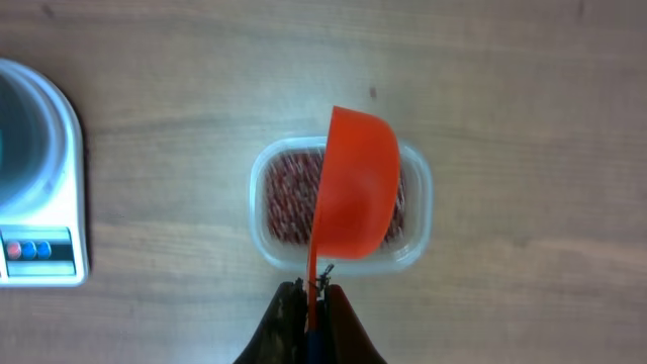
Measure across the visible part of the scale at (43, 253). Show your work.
Physical size ≈ 21.0 cm
Edges: (44, 77), (44, 285)
Size in pixels = 285 − 77 = 208 px
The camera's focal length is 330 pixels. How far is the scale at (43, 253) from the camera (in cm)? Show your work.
Distance = focal length × physical size / size in pixels = 330 × 21.0 / 208 = 33.3 cm
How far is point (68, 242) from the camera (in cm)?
32.5
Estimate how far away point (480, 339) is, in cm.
37.3
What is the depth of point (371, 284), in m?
0.363
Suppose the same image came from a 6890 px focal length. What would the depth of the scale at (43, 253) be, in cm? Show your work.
Distance = focal length × physical size / size in pixels = 6890 × 21.0 / 208 = 695.6 cm
